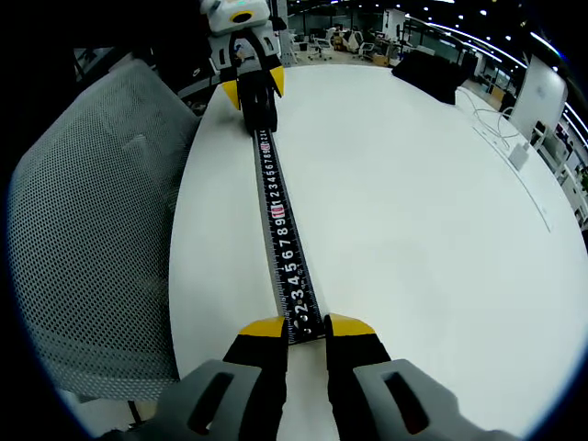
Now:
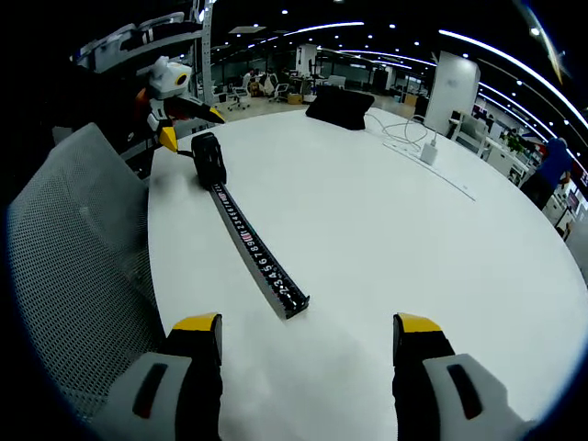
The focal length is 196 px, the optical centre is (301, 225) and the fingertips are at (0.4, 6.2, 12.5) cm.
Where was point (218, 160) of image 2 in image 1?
[267, 103]
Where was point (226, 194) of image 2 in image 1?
[271, 145]
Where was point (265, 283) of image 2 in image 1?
[275, 264]
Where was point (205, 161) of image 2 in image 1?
[251, 102]
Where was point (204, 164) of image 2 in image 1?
[250, 106]
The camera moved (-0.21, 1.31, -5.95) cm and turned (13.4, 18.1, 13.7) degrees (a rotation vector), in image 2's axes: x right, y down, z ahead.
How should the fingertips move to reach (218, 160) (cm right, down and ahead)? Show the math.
In image 1: (267, 103)
Lens distortion: too large to triangulate
Depth ~ 28.1 cm
Right of the camera ~ -13.4 cm
Down from the camera ~ -10.5 cm
From the fingertips = (right, down, depth) - fingertips = (-13.4, -10.5, 28.1) - (0.4, 6.2, 12.5) = (-13.8, -16.7, 15.6) cm
Between the fingers? no
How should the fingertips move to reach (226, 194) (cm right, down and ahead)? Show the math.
In image 1: (271, 145)
Lens distortion: too large to triangulate
Depth ~ 27.7 cm
Right of the camera ~ -11.4 cm
Down from the camera ~ -4.8 cm
From the fingertips = (right, down, depth) - fingertips = (-11.4, -4.8, 27.7) - (0.4, 6.2, 12.5) = (-11.8, -11.0, 15.2) cm
Between the fingers? no
